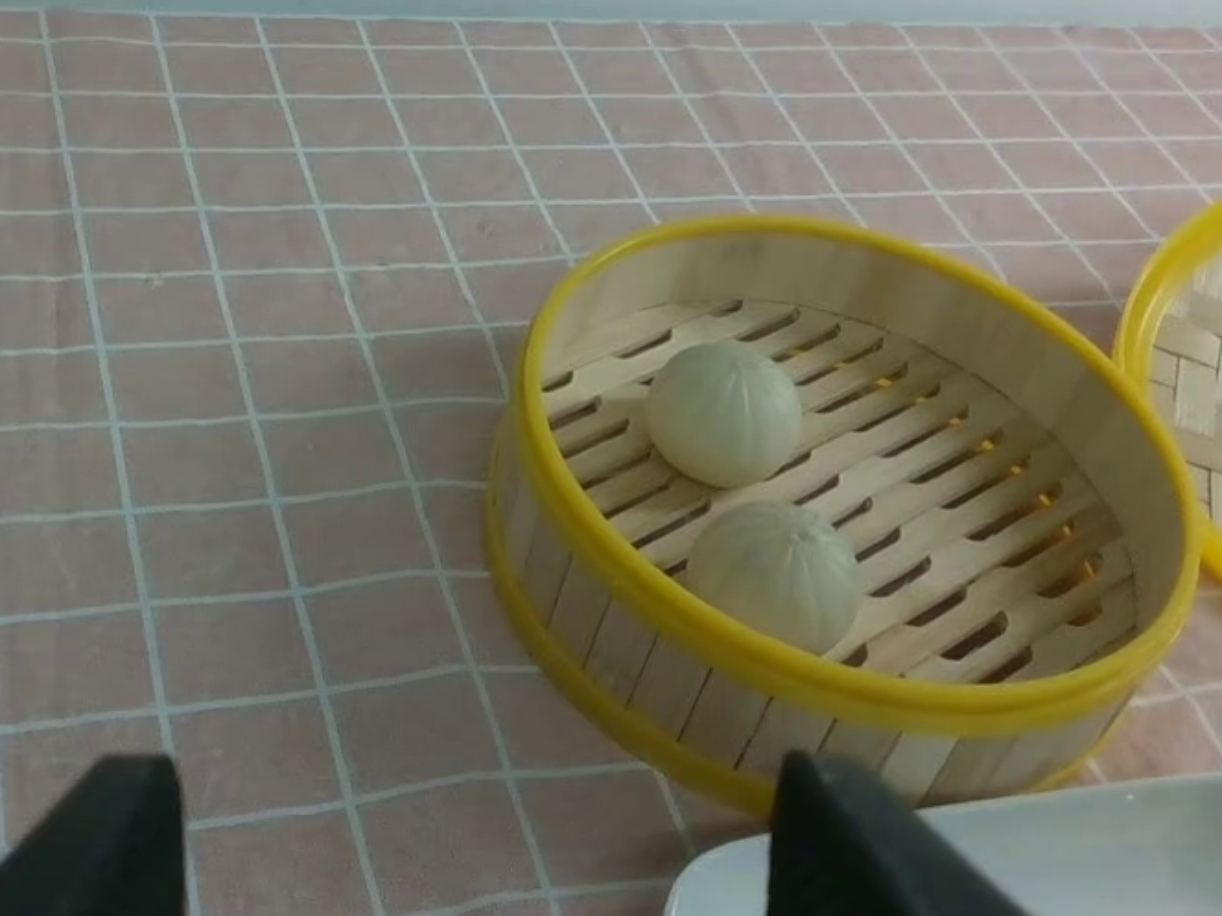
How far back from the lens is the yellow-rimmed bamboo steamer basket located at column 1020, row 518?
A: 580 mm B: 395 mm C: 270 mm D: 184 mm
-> A
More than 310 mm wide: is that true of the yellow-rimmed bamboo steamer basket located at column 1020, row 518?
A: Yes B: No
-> B
